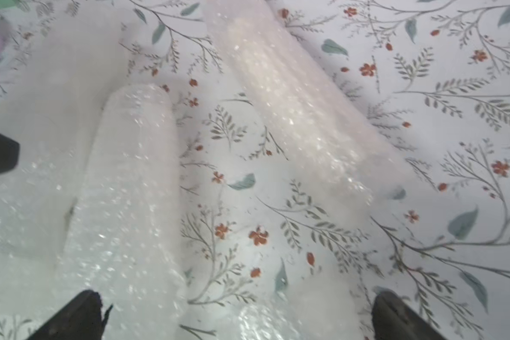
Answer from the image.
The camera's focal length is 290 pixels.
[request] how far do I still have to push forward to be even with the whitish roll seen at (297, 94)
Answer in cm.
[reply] That'd be 17.6 cm.
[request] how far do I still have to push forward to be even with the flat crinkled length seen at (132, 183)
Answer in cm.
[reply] That'd be 12.7 cm.
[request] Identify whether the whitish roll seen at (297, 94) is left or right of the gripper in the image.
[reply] It's right for the whitish roll seen at (297, 94).
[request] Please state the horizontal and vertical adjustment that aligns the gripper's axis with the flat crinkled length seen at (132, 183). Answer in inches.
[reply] Move the gripper 3.3 in left and 1.5 in down.
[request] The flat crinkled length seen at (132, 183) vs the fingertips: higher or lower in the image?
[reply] The flat crinkled length seen at (132, 183) is higher in the image.
